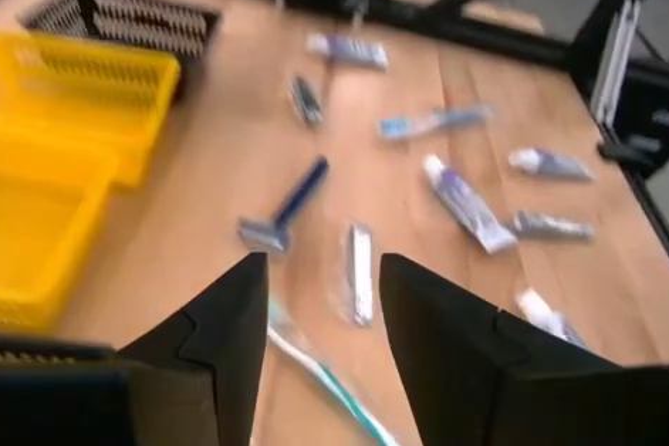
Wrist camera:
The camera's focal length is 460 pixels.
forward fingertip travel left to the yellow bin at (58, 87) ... 31.2 cm
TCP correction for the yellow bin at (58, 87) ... 20.9 cm to the left, 0.9 cm up
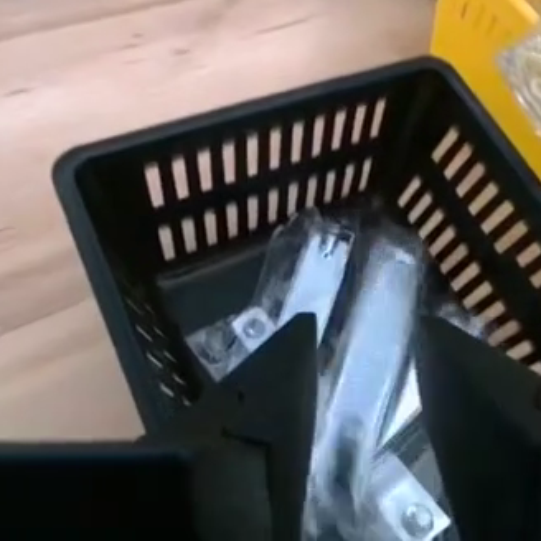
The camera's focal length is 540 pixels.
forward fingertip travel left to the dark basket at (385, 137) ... 7.4 cm
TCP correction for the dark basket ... 1.0 cm to the right, 3.1 cm up
